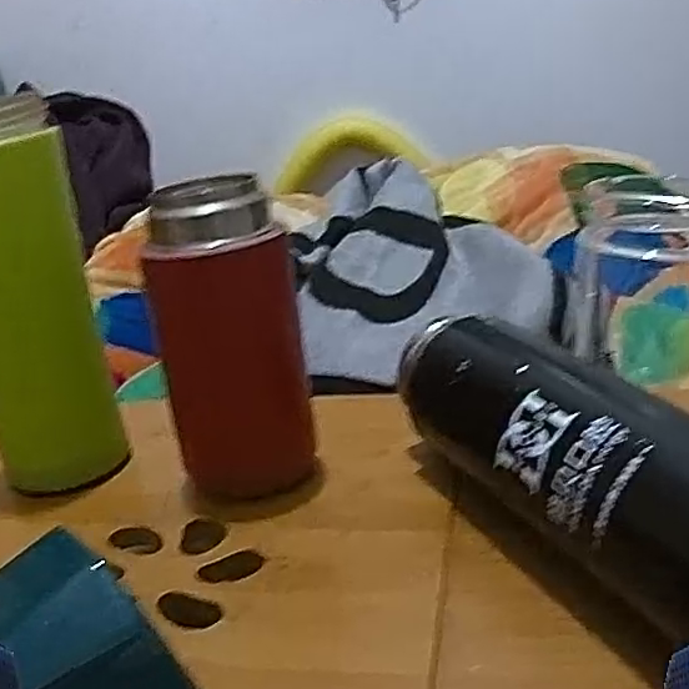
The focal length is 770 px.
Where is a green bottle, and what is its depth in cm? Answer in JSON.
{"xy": [3, 201], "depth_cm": 28.8}
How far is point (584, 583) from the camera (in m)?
0.250
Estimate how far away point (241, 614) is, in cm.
25.5
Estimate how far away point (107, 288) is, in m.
0.851
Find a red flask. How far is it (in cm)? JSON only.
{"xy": [217, 257], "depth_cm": 27.4}
